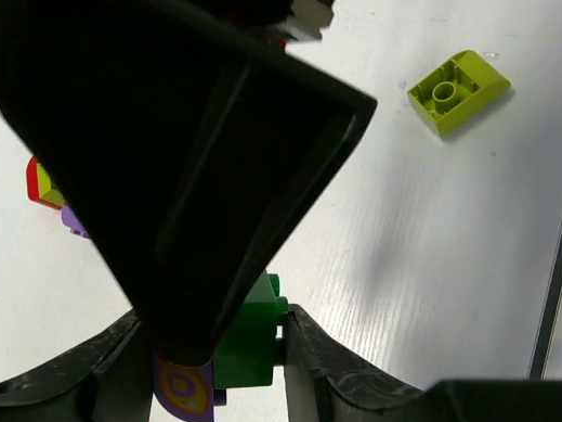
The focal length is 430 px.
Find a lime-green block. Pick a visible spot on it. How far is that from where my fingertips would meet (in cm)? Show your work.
Where the fingertips would meet: at (221, 312), depth: about 14.9 cm
Lime-green block: at (465, 84), depth: about 26.2 cm
Forward = object depth - fingertip depth = 26.2 - 14.9 = 11.3 cm
Right of the fingertips: about 14.7 cm
Down from the fingertips: about -12.9 cm
Straight-line distance = sqrt(forward^2 + right^2 + down^2) = sqrt(11.3^2 + 14.7^2 + (-12.9)^2) = 22.6 cm
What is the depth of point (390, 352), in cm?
26.3
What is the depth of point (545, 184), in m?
0.239
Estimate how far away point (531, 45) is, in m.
0.258
